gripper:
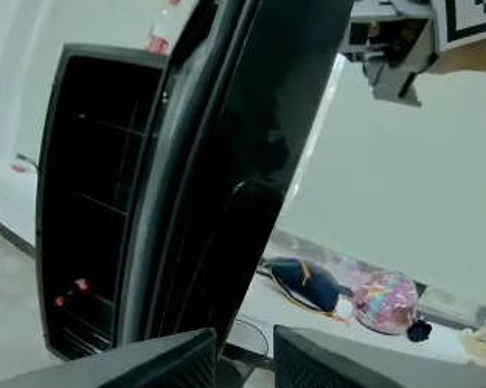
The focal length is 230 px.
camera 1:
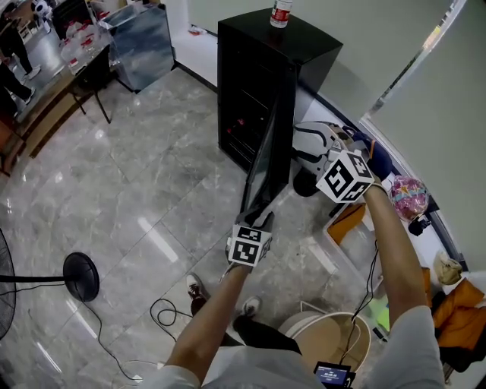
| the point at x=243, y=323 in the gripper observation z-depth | 88.7 centimeters. |
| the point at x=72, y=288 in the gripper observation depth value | 67.9 centimeters. |
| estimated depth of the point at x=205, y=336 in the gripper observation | 9.5 centimeters. |
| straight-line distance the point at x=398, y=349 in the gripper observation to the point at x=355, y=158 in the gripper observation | 89.3 centimeters. |
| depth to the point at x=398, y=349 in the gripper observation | 82.2 centimeters. |
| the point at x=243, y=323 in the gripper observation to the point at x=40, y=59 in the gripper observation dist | 188.7 centimeters. |
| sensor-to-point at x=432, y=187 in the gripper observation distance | 92.2 centimeters. |
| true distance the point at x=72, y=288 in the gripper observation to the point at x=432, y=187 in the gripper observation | 154.4 centimeters. |
